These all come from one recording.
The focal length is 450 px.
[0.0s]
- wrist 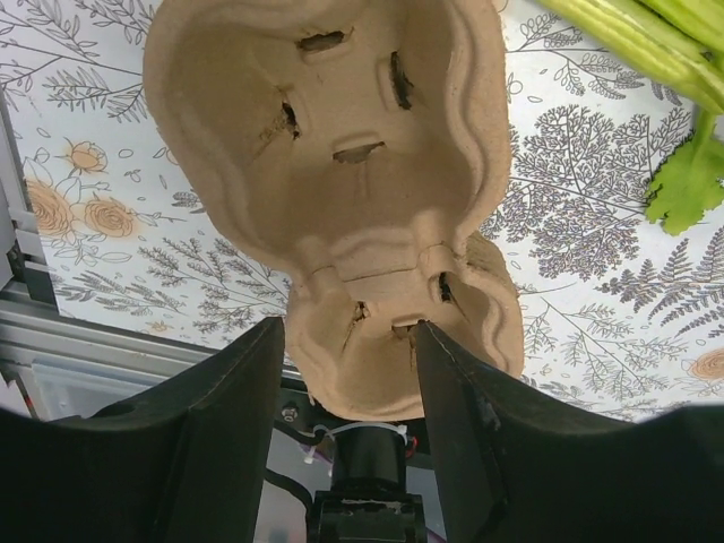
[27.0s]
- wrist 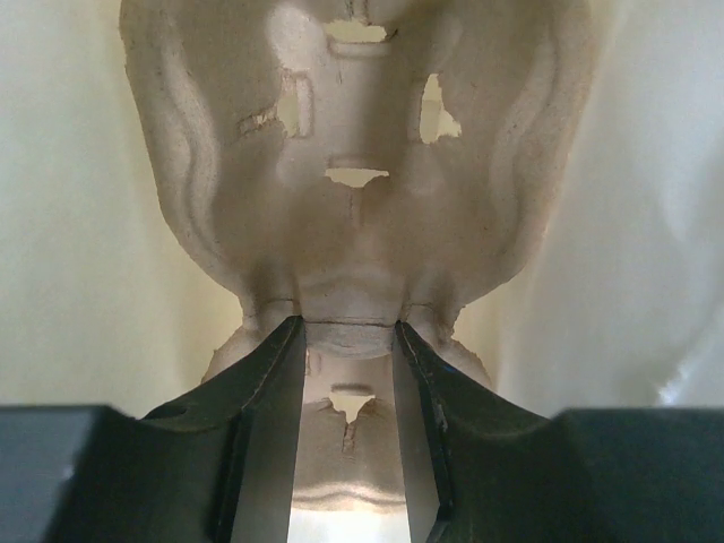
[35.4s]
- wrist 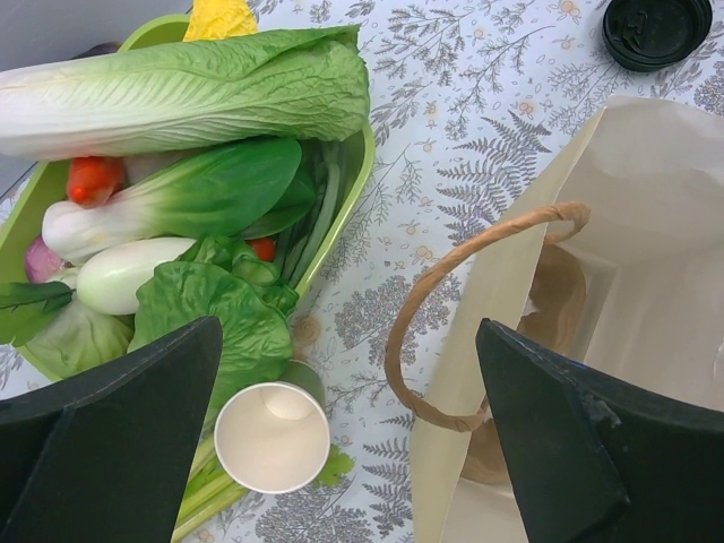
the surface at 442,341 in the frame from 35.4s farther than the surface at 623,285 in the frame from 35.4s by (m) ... 0.08
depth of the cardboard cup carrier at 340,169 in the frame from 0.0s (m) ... 0.18
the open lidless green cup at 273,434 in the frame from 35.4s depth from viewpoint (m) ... 0.40
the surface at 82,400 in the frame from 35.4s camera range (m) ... 0.08
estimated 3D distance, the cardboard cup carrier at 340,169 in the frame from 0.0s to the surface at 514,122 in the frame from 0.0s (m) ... 0.09
